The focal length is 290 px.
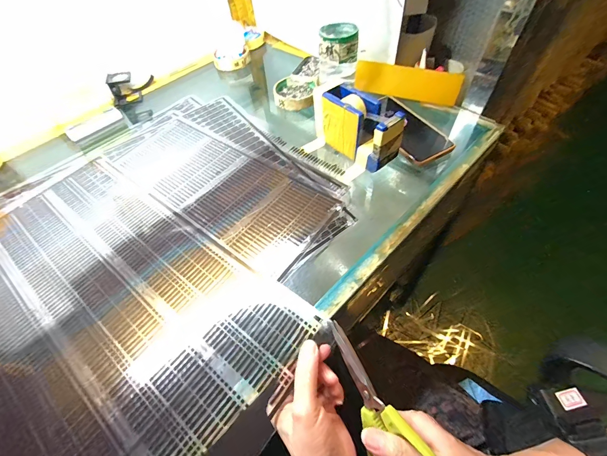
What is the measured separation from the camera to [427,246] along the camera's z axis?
1.115 m

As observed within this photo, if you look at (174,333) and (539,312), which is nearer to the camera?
(174,333)

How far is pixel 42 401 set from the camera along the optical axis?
11.09 inches

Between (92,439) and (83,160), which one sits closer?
(92,439)

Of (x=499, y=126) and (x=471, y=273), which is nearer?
(x=499, y=126)

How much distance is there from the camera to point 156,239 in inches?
15.12

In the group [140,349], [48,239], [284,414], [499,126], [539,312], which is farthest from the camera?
[539,312]

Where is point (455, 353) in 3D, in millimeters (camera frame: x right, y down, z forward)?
(530, 437, 1005)

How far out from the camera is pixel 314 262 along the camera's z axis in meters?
0.351

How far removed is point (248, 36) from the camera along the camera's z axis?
2.335 feet

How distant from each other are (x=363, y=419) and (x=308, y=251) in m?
0.180

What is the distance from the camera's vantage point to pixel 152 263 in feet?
1.188

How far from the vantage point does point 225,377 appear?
28.2cm

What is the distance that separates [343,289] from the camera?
0.331m

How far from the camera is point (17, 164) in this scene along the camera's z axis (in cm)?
55.2

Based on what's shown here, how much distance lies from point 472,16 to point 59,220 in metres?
0.736

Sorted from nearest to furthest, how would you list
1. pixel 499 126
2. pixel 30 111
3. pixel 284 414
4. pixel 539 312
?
pixel 284 414 < pixel 499 126 < pixel 30 111 < pixel 539 312

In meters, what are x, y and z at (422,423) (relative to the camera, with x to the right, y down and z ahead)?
(0.105, 0.171, 0.254)

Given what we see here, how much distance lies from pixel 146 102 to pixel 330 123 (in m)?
0.475

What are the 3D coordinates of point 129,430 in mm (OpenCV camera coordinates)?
(-158, 183, 261)

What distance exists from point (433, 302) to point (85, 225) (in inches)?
43.83

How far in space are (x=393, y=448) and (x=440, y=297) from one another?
99.7 cm

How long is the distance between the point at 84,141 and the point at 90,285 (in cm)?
35.4
